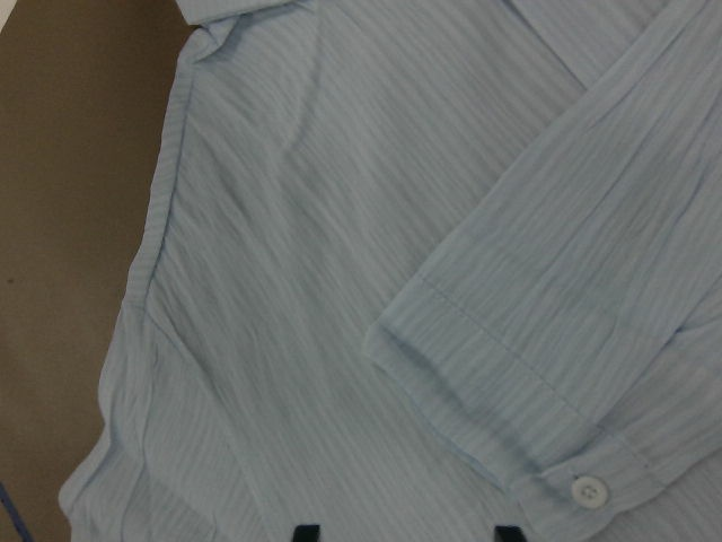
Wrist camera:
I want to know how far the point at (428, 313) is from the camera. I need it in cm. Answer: 22.2
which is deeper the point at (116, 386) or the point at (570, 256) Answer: point at (116, 386)
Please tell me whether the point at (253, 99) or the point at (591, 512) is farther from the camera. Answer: point at (253, 99)
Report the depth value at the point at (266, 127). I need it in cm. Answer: 25.6
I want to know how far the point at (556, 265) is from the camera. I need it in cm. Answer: 20.0
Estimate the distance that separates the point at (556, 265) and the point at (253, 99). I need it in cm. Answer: 16.4
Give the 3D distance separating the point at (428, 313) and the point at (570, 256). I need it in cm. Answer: 6.1
